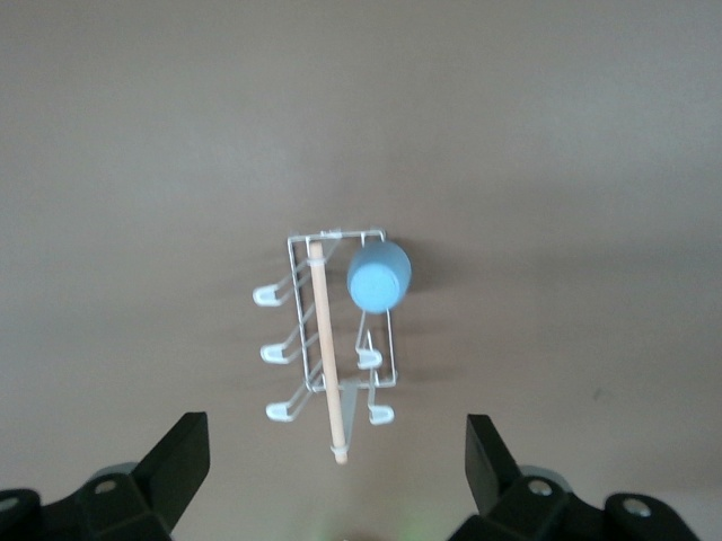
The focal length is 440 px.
Query: Can you see a light-blue cup? Yes or no?
Result: Yes.
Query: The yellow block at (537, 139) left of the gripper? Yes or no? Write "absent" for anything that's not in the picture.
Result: absent
